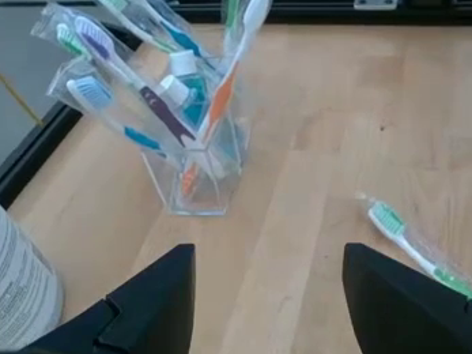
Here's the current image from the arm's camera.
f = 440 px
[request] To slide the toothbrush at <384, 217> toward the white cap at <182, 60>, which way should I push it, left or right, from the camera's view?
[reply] Left.
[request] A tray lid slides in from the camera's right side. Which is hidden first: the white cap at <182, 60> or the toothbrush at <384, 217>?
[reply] The toothbrush.
